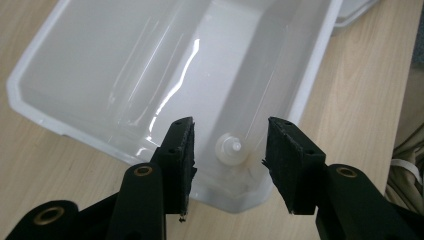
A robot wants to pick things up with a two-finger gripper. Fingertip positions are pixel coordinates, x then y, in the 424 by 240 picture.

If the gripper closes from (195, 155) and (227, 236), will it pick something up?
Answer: Yes

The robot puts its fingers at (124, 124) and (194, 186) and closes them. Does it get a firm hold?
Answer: No

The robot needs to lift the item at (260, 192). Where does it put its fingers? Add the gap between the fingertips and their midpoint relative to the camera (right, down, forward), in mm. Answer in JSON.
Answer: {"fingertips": [[223, 163], [239, 222]], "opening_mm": 40, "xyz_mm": [14, 50, 148]}

